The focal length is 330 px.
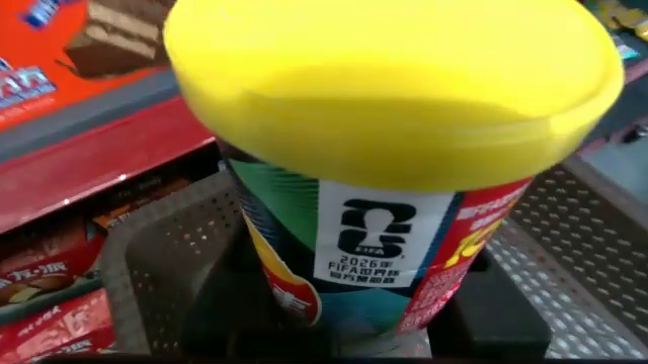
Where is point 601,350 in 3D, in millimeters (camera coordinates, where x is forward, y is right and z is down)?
(260, 221, 135)

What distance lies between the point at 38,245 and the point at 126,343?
376 mm

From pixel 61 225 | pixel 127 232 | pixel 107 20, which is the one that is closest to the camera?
pixel 107 20

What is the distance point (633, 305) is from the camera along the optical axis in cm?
25.3

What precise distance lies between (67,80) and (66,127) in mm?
33

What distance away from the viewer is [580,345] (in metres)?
0.259

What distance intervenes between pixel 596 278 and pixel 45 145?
0.410 m

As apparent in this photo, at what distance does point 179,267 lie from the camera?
0.851 feet

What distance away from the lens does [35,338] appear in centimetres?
39.6

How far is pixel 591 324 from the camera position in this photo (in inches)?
10.46

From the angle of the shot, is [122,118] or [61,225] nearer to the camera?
[122,118]

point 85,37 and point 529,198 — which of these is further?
point 529,198

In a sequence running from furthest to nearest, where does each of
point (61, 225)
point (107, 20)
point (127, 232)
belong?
point (61, 225) > point (127, 232) > point (107, 20)

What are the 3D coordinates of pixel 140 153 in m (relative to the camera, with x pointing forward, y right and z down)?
(0.208, -0.115, -0.017)

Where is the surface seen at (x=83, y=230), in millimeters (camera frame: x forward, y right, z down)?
(470, -342, 71)

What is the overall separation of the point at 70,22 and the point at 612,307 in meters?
0.411

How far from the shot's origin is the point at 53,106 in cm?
18.8

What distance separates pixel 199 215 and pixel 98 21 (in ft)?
0.460

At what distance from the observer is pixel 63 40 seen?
168 millimetres

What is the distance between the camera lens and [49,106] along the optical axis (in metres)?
0.187

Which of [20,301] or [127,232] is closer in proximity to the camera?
[127,232]

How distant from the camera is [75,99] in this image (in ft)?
0.624
